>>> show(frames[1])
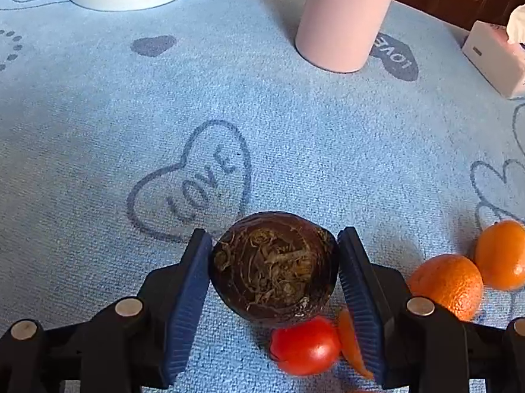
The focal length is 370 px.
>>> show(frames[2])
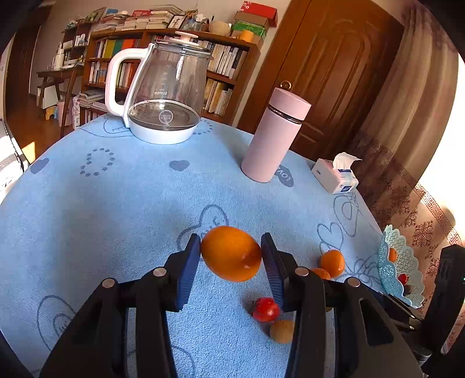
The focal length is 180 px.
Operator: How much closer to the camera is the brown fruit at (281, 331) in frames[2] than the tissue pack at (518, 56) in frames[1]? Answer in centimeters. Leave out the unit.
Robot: 19.5
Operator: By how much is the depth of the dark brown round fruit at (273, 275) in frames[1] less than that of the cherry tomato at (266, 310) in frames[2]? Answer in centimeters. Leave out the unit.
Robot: 3.4
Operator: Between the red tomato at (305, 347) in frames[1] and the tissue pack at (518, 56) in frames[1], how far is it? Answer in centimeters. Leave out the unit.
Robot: 35.9
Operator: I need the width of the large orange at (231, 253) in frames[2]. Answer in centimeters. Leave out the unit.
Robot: 4.2
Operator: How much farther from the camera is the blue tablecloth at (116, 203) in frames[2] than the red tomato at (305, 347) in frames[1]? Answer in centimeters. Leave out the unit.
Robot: 5.6
